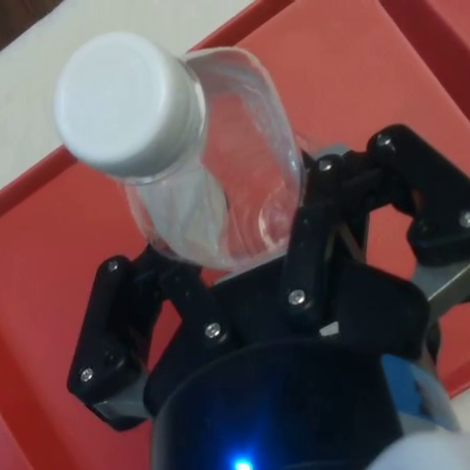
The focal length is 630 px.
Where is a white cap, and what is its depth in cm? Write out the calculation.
Pixel: (128, 105)
Endpoints: (95, 168), (161, 48)
Span in the image = sqrt((161 - 95)**2 + (168 - 48)**2) = 137 px
Real span ~ 3.0 cm
Distance from the camera = focal length * real span / span in the image = 630 * 3.0 / 137 = 13.8 cm
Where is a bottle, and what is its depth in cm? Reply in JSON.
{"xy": [149, 129], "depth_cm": 13.8}
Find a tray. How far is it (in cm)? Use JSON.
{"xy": [13, 268], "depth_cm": 43.0}
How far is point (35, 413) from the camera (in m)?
0.413
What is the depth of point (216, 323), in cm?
14.9
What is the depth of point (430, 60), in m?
0.378
